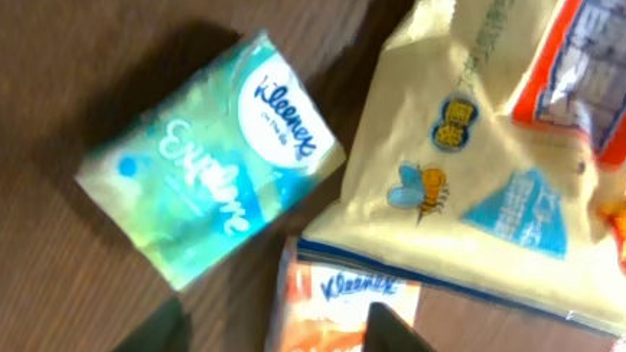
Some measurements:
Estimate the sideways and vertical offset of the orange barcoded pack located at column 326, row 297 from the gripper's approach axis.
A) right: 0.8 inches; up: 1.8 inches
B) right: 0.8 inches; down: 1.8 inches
B)
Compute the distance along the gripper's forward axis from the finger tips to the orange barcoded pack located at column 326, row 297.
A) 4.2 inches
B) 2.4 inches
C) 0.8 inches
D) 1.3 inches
B)
